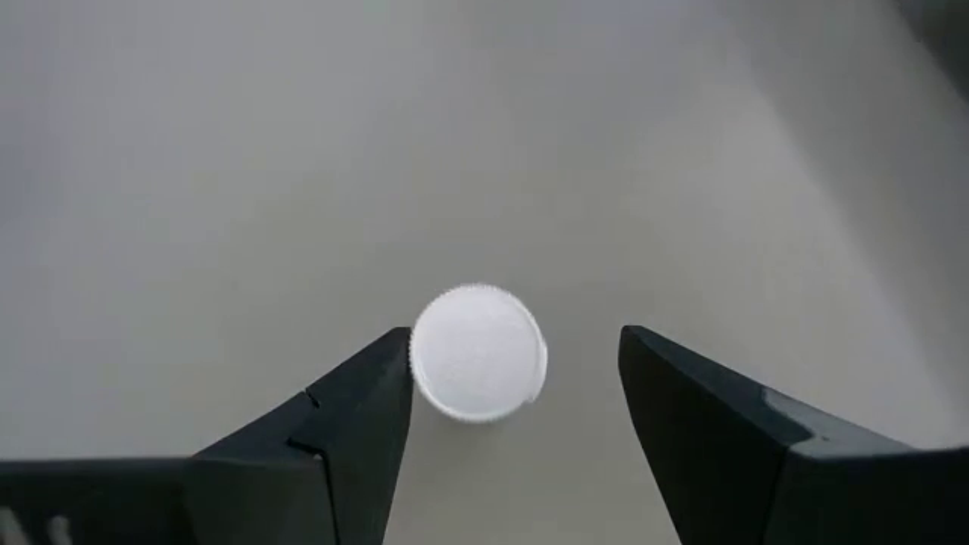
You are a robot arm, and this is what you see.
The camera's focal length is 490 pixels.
**Report the horizontal and vertical correction that brings the gripper in line with the white-capped bottle.**
Left by 1.1 cm, up by 0.7 cm.

